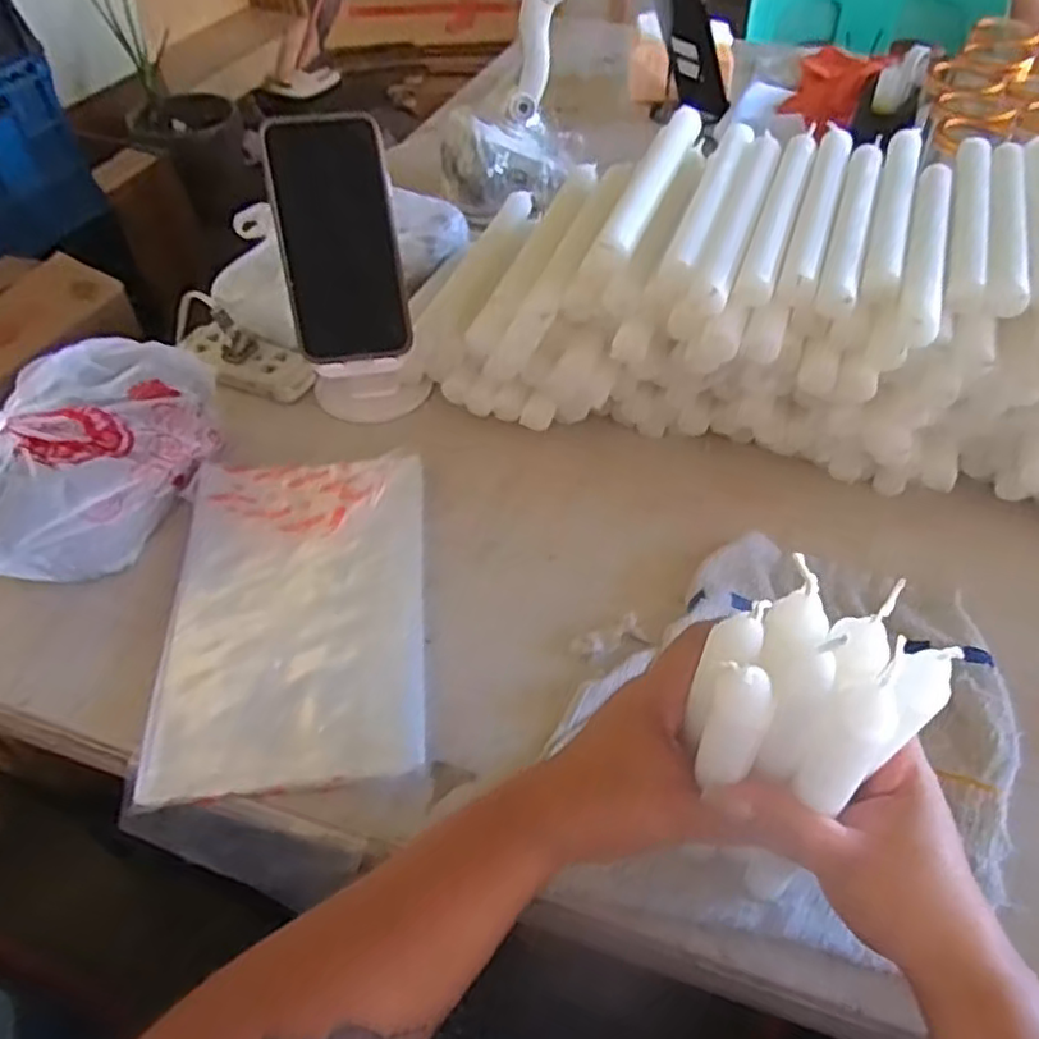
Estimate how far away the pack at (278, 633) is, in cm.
50.7
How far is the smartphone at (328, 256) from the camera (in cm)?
55.5
